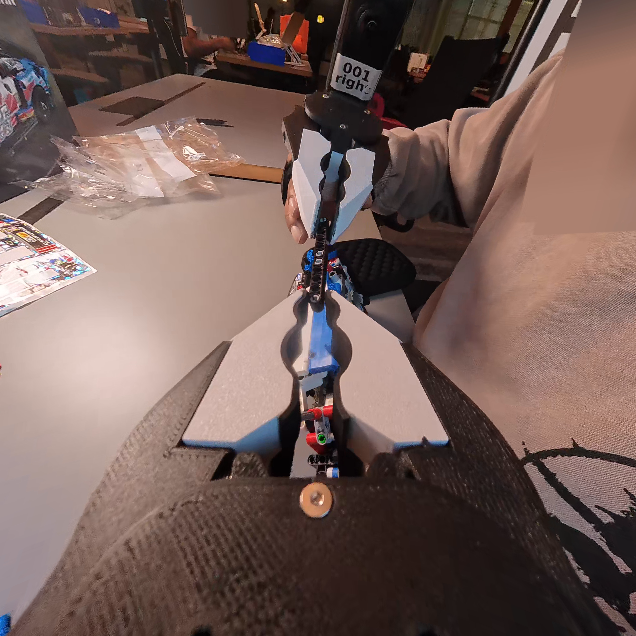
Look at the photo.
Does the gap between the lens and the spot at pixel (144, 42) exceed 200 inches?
no
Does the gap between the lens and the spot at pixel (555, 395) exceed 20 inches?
no
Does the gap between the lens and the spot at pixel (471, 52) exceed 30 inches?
yes
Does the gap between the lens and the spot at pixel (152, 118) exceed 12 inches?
yes
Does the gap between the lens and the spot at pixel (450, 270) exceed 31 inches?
yes
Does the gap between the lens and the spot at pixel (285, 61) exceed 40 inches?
yes
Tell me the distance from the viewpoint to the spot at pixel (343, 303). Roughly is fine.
5 inches
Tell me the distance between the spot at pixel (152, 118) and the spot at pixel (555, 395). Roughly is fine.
43 inches
